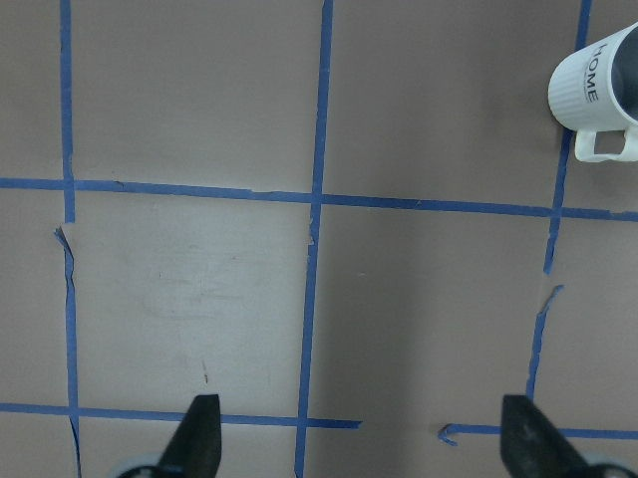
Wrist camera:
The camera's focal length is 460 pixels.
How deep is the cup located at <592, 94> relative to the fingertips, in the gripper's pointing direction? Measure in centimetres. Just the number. 23.2
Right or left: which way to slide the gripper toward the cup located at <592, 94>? right
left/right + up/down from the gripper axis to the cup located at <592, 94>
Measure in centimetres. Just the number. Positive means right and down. [20.4, -15.1]
